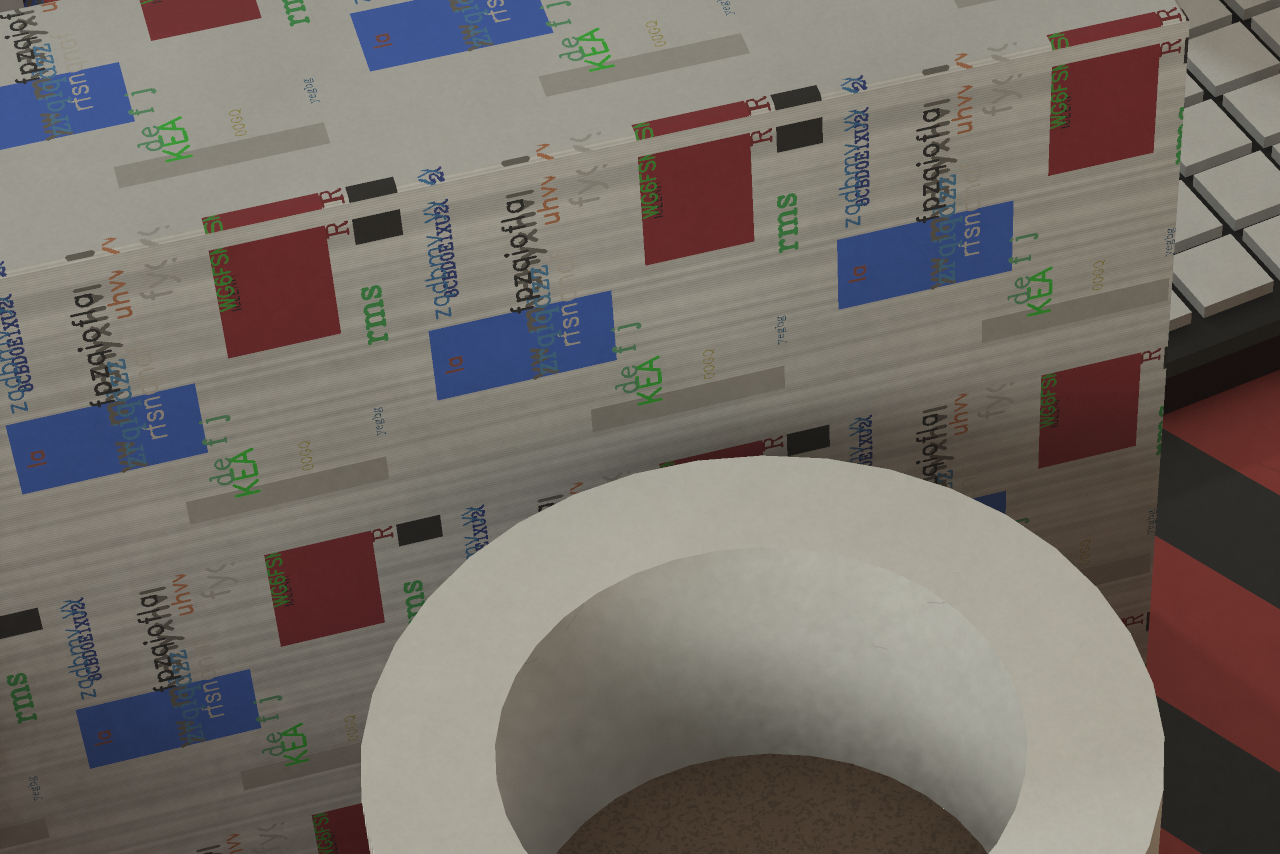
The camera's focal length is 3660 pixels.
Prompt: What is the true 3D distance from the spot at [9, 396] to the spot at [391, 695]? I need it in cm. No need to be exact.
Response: 7

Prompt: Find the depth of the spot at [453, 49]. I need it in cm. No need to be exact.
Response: 55

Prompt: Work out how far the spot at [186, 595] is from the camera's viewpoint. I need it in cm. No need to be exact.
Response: 58

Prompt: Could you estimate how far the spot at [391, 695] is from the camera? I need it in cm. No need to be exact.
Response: 53

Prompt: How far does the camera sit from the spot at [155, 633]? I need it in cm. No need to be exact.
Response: 58

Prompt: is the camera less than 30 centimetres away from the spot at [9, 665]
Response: No

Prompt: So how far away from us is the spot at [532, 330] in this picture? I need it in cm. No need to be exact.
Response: 56

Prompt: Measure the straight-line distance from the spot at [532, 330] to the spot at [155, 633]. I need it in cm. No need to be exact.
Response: 8

